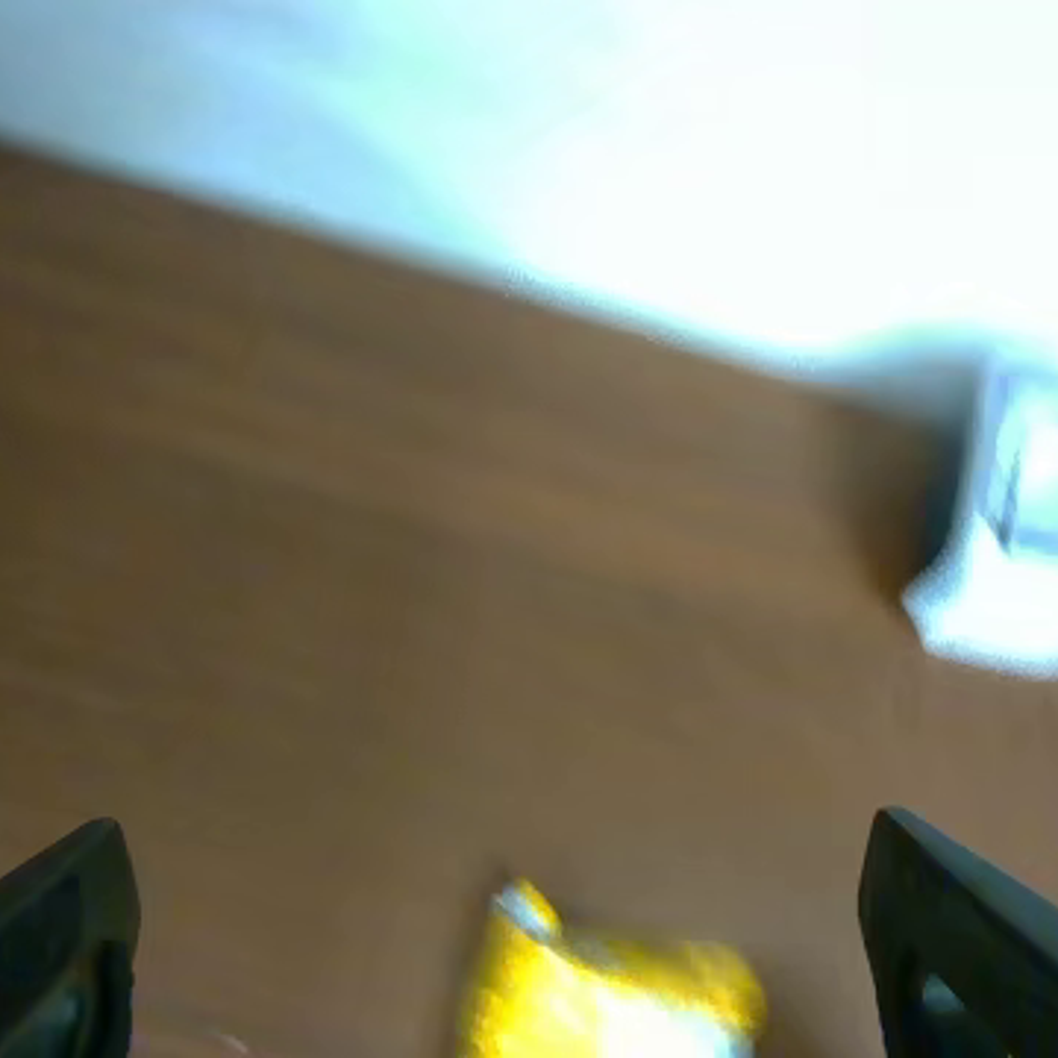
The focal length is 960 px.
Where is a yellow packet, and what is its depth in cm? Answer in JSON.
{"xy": [577, 994], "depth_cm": 38.5}
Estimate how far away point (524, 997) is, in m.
0.383
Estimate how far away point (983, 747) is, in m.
0.484
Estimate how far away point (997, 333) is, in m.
0.495
